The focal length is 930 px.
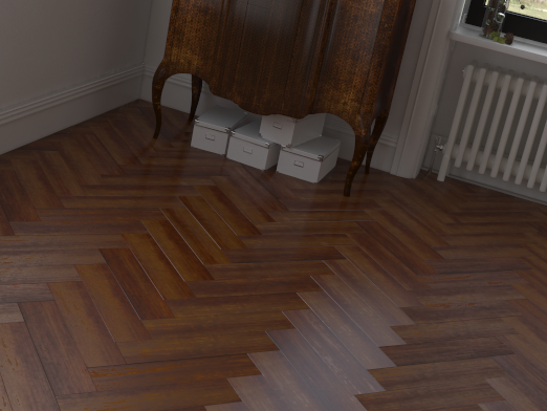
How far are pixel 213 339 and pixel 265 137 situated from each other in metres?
1.96

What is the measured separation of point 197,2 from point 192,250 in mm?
1561

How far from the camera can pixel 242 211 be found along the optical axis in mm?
4528

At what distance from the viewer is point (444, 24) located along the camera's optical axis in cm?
514

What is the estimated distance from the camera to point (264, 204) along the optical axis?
4.66 meters

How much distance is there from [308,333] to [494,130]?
2.35 meters

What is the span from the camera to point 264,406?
3040mm

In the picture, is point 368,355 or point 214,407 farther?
point 368,355

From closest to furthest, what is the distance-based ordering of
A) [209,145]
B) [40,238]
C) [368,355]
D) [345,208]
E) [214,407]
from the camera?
[214,407] → [368,355] → [40,238] → [345,208] → [209,145]

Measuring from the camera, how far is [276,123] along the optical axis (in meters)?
5.07

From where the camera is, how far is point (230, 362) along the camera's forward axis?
3.25 m

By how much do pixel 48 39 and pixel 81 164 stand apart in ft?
2.16

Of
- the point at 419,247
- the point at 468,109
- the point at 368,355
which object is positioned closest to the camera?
the point at 368,355

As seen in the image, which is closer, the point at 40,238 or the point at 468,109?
the point at 40,238

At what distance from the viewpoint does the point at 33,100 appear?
4.75 metres

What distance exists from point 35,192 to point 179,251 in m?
0.78

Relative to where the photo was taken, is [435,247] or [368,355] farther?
[435,247]

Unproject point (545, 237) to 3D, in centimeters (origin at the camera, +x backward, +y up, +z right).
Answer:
(-499, -17, 148)

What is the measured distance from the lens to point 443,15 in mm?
5121

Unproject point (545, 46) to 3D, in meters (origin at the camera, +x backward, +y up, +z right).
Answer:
(-5.27, 0.91, 1.57)

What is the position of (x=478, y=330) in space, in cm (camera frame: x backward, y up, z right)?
(-382, -52, 84)

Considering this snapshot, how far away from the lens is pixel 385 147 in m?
5.48

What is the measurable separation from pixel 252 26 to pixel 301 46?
11.2 inches
